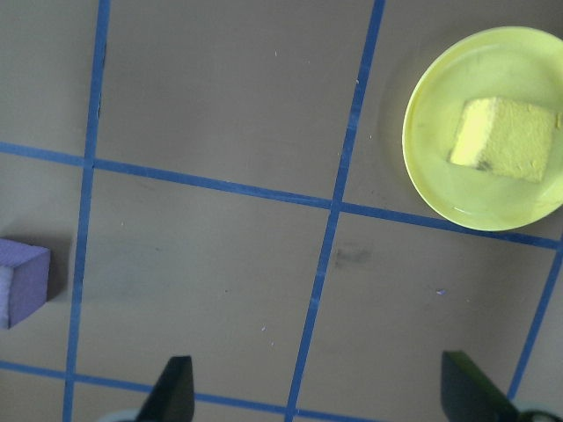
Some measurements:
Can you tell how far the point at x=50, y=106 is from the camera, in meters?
0.385
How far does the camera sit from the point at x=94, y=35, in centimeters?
37.2
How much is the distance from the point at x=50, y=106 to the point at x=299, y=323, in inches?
12.9
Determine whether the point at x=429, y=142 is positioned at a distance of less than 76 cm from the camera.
Yes
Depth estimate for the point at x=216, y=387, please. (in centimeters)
45.1
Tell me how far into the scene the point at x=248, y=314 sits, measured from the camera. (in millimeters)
433
